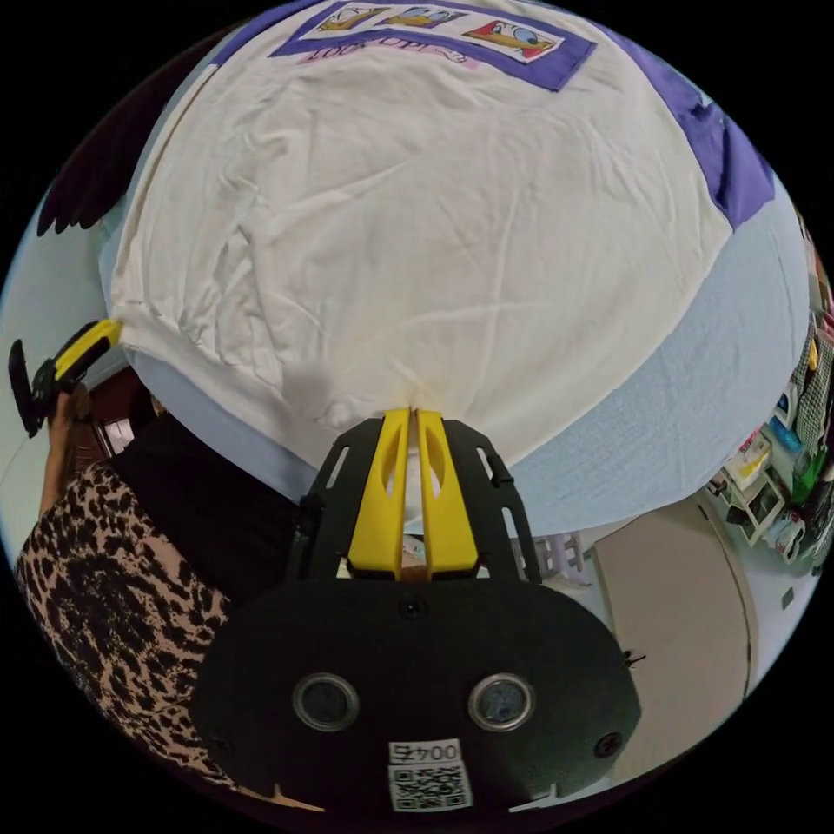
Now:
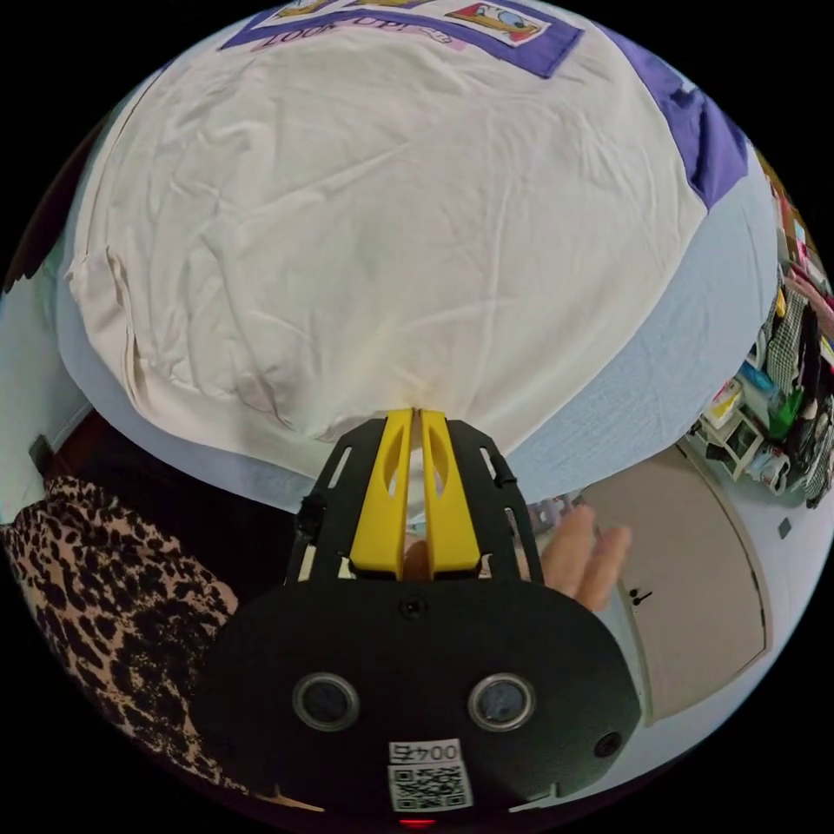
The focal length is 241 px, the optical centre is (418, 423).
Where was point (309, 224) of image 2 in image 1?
[331, 221]
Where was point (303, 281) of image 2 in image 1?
[320, 270]
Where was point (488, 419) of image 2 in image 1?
[487, 424]
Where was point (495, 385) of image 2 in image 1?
[495, 394]
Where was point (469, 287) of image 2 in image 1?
[472, 289]
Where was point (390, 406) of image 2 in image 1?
[389, 403]
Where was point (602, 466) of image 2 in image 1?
[611, 506]
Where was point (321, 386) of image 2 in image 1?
[325, 370]
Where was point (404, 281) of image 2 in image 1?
[409, 278]
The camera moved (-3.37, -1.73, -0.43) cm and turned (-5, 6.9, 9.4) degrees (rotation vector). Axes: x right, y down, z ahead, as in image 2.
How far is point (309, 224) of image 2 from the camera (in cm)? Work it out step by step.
Same point in image 1: (331, 221)
Lens distortion: too large to triangulate
Depth by eye ≈ 11.8 cm
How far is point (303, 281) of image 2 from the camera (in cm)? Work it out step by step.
Same point in image 1: (320, 270)
Lens distortion: too large to triangulate
Depth by eye ≈ 14.2 cm
